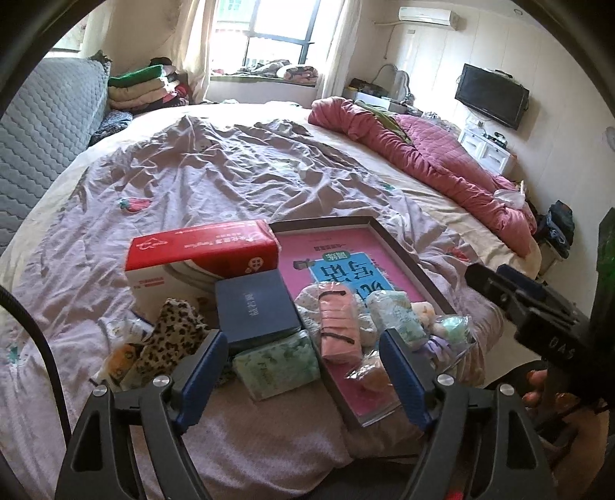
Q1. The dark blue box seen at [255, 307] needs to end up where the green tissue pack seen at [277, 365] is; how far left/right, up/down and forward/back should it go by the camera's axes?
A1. right by 0.9 inches, then down by 2.0 inches, then back by 0.8 inches

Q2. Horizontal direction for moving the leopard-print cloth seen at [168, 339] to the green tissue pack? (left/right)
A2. right

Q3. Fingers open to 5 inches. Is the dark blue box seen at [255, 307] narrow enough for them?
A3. yes

